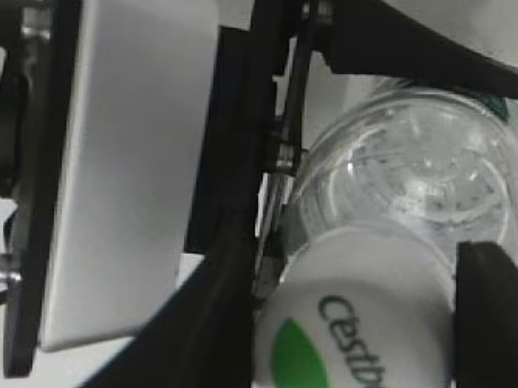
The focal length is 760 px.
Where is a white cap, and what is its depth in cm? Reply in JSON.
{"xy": [354, 326], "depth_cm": 10.7}
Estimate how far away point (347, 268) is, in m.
0.109
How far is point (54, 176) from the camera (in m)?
0.125
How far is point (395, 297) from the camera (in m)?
0.107
